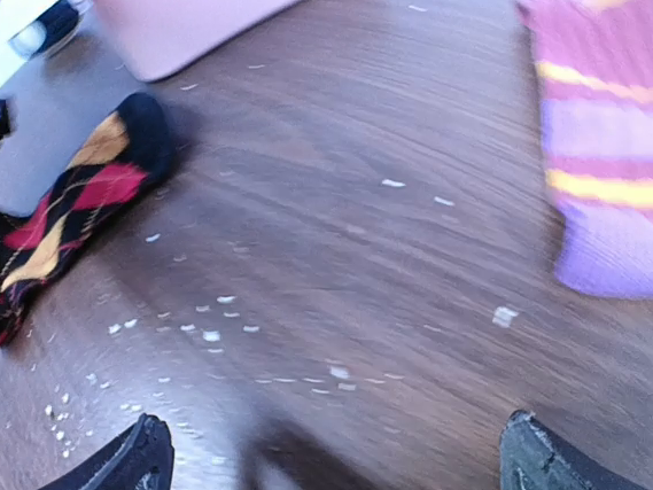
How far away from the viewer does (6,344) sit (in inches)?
6.28

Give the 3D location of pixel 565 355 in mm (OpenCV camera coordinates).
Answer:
(74, 35, 103)

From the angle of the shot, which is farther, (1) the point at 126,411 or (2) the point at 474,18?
(2) the point at 474,18

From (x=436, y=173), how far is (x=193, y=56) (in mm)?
192

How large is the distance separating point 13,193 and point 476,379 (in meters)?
0.33

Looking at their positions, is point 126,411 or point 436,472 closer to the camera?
point 436,472

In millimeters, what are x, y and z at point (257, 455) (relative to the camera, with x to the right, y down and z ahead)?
(-22, 67, 110)

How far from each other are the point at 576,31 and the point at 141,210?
0.23 m

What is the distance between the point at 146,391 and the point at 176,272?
5.1cm

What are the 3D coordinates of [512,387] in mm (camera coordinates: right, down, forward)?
(56, 43, 103)

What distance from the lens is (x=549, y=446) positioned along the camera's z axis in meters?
0.07

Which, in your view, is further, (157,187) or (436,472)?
(157,187)

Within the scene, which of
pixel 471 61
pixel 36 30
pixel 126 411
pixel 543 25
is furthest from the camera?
pixel 36 30

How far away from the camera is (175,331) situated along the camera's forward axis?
14.0 centimetres

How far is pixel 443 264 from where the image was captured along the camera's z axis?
0.13 m

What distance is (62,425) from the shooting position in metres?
0.13

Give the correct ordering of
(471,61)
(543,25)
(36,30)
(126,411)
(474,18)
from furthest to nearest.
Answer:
1. (36,30)
2. (474,18)
3. (471,61)
4. (543,25)
5. (126,411)

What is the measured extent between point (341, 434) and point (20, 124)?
430 mm

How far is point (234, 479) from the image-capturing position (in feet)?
0.35

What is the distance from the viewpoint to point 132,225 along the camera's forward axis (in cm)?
17.6

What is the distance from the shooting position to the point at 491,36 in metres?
0.19

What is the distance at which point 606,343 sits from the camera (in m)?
0.10

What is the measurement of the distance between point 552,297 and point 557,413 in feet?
0.12
